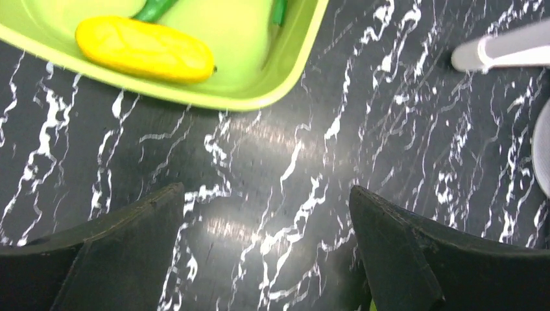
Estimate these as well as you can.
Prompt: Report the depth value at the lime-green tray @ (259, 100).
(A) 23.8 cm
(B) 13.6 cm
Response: A

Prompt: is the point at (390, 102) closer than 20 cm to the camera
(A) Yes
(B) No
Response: B

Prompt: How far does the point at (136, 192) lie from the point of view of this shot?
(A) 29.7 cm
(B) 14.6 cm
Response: A

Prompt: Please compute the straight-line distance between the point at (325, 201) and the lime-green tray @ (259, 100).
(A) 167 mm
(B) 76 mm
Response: A

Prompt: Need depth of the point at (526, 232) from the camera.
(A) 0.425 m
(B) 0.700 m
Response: A

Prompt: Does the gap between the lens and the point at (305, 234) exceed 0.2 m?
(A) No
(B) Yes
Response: B

